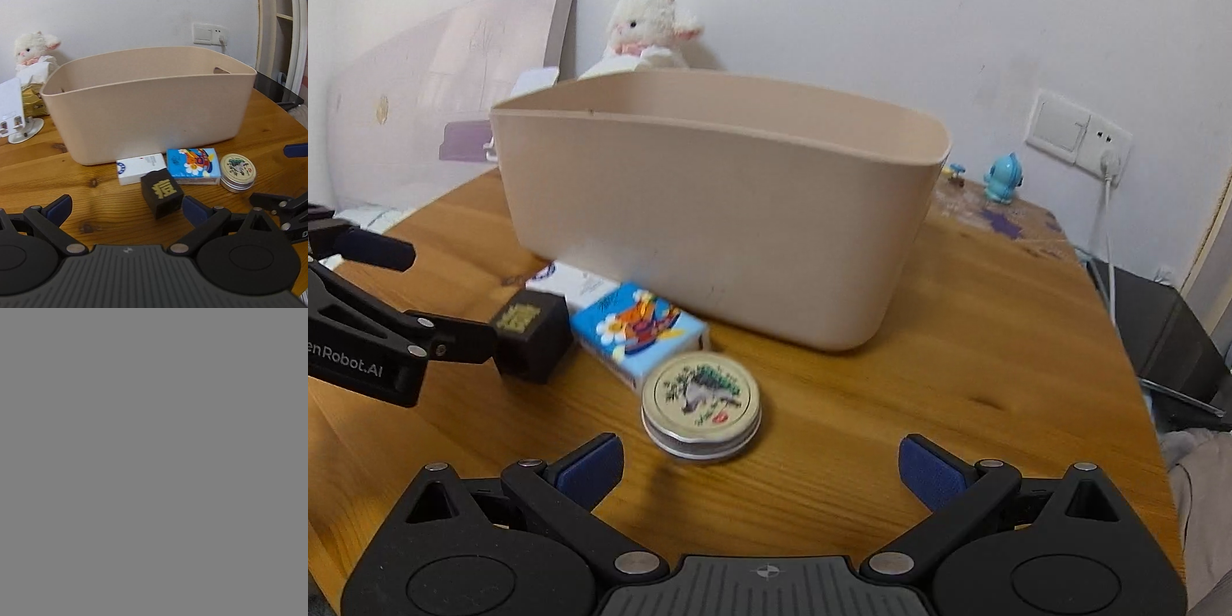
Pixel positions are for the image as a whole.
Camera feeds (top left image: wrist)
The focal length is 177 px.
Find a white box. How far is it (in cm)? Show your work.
Pixel: (139, 169)
Edges: (117, 173), (166, 165)
Apparent size = √((166 − 117)² + (173 − 165)²) = 50 px
Physical size ≈ 6.1 cm
Depth = focal length × physical size / apparent size = 177 × 6.1 / 50 = 21.6 cm
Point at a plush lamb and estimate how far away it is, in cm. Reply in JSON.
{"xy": [33, 50], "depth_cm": 39.7}
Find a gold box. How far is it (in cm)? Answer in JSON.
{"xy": [33, 102], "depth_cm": 37.1}
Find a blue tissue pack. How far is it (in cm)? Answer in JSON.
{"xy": [194, 167], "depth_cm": 19.9}
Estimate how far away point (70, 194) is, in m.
0.220
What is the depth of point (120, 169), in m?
0.221
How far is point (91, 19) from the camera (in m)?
0.456
